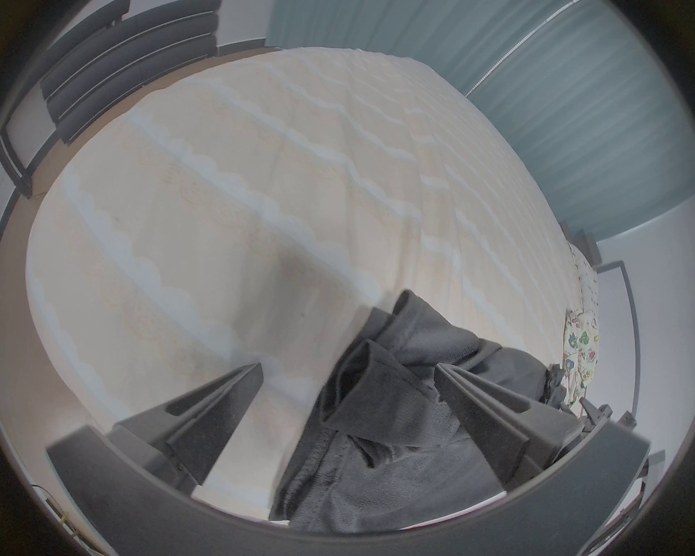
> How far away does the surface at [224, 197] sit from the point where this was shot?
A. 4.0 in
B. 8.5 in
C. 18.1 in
A.
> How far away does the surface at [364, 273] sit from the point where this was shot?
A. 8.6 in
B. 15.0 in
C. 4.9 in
C.
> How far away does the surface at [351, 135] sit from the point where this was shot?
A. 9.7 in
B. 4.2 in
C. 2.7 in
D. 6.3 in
D.
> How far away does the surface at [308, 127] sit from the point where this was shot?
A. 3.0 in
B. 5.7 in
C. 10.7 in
B.
